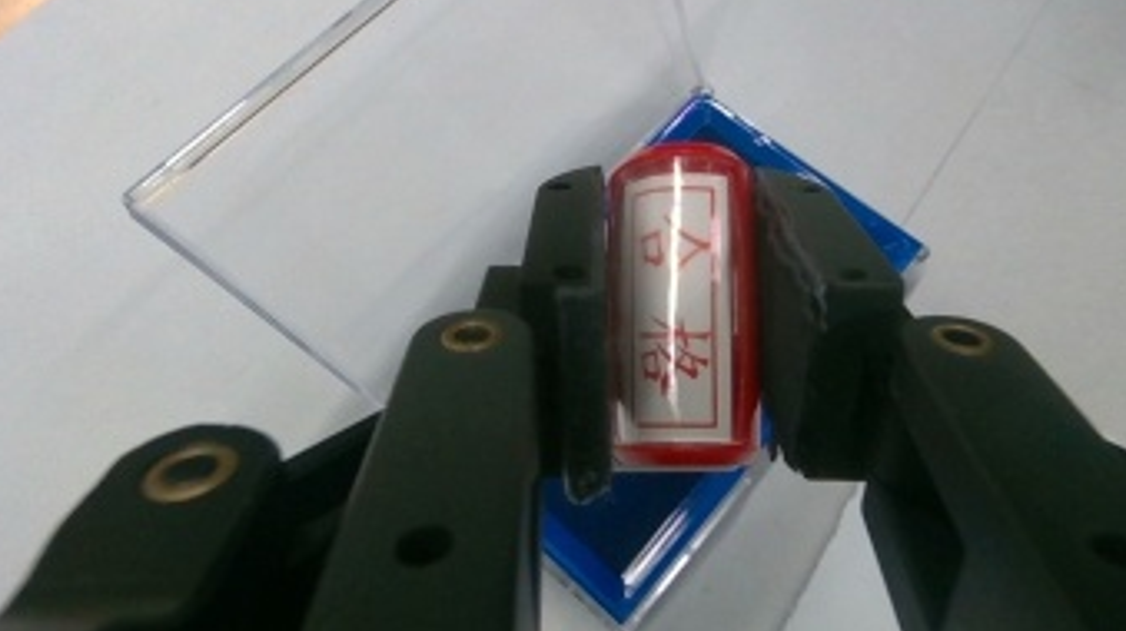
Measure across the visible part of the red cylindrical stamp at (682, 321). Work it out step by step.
Physical size ≈ 4.7 cm
Endpoints: (682, 144), (682, 466)
Size in pixels = 466 - 144 = 322 px
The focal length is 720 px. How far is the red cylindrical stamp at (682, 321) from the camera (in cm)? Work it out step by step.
Distance from the camera = focal length × physical size / size in pixels = 720 × 4.7 / 322 = 10.5 cm
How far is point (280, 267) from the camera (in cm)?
19.8
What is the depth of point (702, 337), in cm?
10.3
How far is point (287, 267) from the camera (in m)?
0.201
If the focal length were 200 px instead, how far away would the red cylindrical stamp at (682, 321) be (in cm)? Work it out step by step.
Distance from the camera = focal length × physical size / size in pixels = 200 × 4.7 / 322 = 2.9 cm
